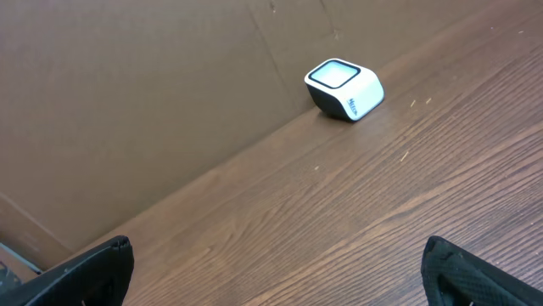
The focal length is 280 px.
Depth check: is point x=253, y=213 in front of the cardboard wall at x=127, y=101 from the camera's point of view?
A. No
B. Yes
B
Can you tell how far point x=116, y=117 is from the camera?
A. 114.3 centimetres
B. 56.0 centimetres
B
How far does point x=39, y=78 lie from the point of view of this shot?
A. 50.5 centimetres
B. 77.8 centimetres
A
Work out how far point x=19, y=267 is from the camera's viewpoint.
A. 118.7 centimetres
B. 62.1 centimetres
B
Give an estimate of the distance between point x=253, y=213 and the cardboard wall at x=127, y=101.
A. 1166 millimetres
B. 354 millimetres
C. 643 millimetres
B
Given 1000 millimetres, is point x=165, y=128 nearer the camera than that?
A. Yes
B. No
A
